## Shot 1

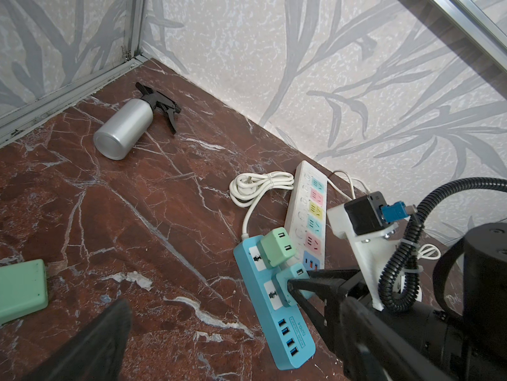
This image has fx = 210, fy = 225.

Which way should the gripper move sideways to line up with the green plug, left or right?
left
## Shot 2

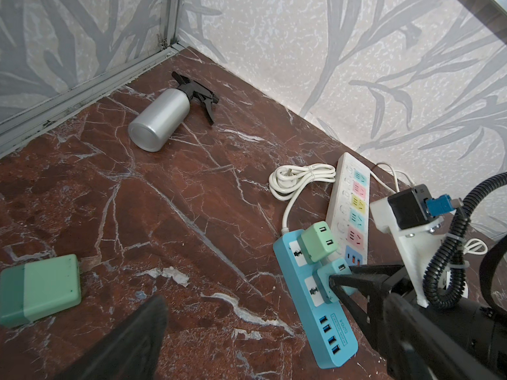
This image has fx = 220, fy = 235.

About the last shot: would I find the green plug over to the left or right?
left
